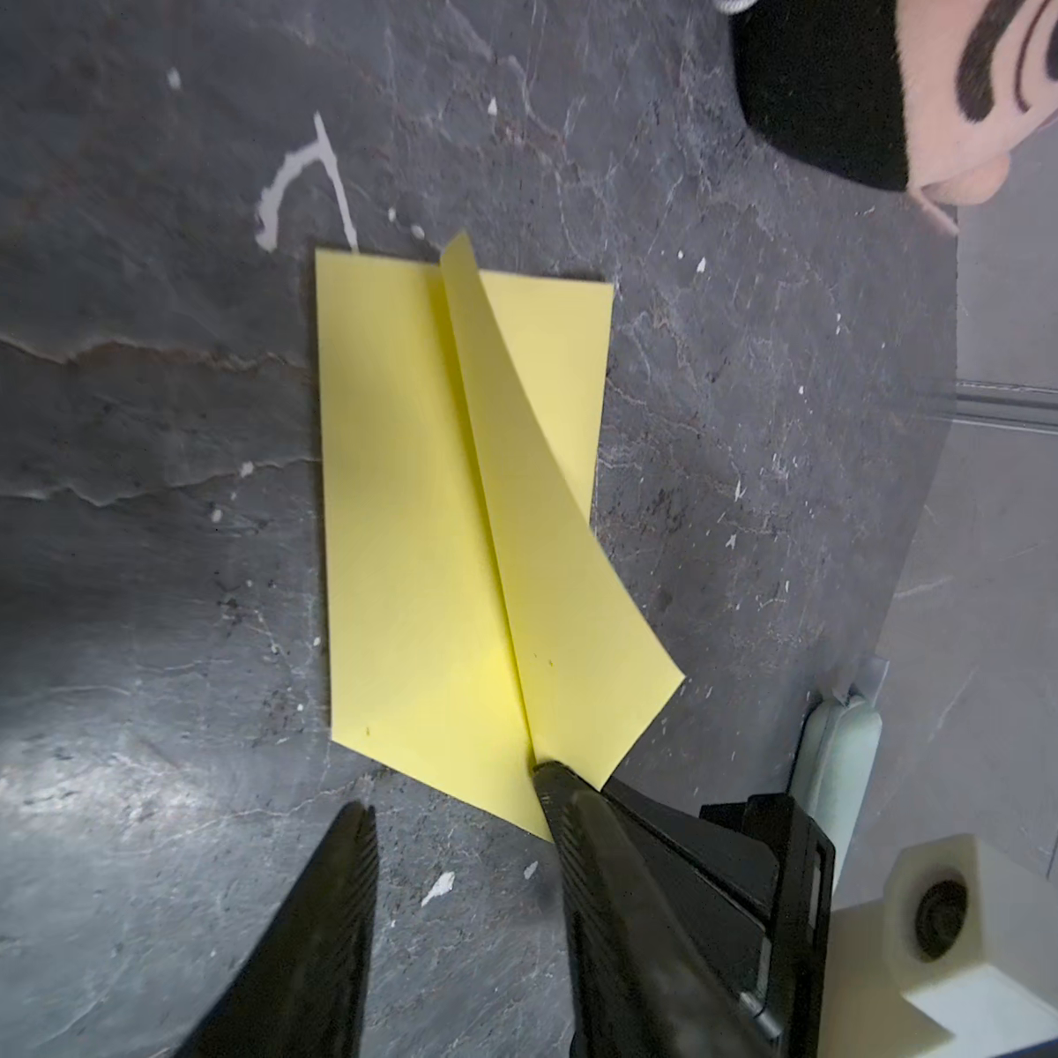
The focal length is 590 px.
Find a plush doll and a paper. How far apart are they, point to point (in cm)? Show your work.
Plush doll: at (899, 93), depth ≈ 16.6 cm
Paper: at (494, 633), depth ≈ 17.3 cm
Difference in the image plane ≈ 18.3 cm
Depth difference = 17.3 - 16.6 = 0.7 cm
Straight-line distance = sqrt(difference in the image plane^2 + depth difference^2) = sqrt(18.3^2 + 0.7^2) = 18.3 cm
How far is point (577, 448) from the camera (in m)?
0.185
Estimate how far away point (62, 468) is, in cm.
9.3
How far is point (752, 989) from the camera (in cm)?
16.6
